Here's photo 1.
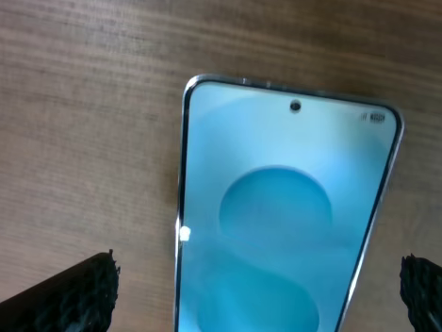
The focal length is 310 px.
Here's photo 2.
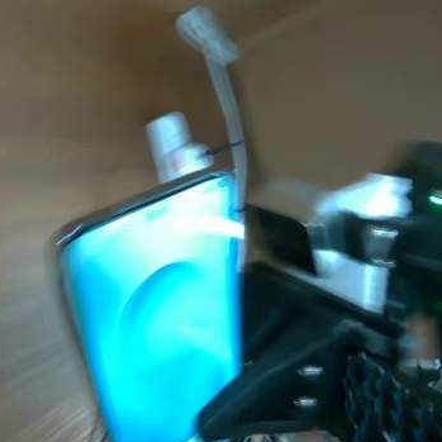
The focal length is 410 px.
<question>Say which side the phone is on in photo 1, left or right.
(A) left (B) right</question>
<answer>B</answer>
